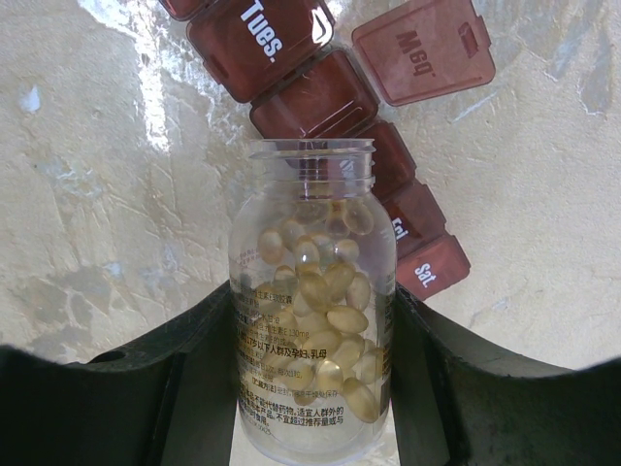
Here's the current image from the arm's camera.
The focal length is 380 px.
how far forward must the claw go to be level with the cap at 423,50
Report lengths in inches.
Around 1.0 in to go.
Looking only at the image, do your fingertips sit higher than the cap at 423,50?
No.
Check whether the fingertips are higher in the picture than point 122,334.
Yes.
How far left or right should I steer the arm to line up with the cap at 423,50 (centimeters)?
About 3.1 cm to the right, I think.
